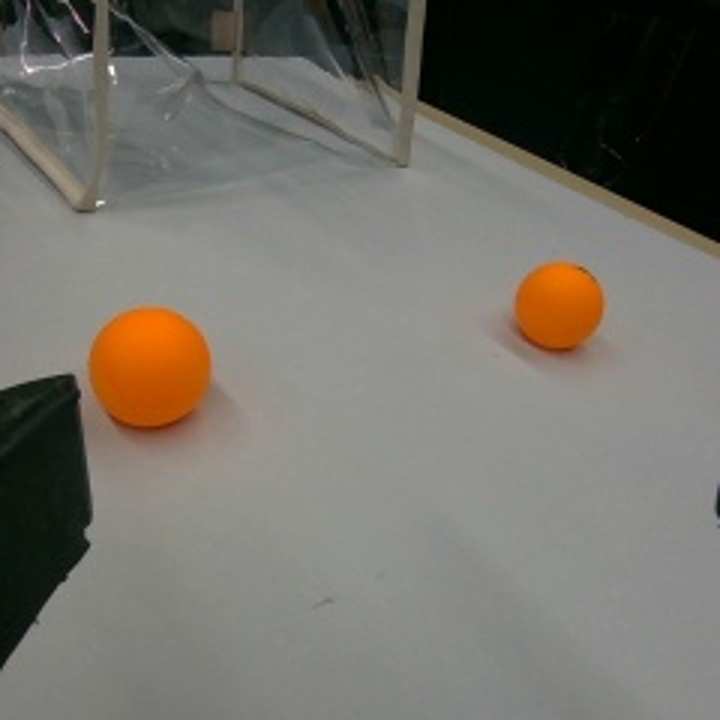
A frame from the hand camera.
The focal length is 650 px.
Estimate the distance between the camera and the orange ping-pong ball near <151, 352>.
20.6 cm
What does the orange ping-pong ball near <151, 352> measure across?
3.7 cm
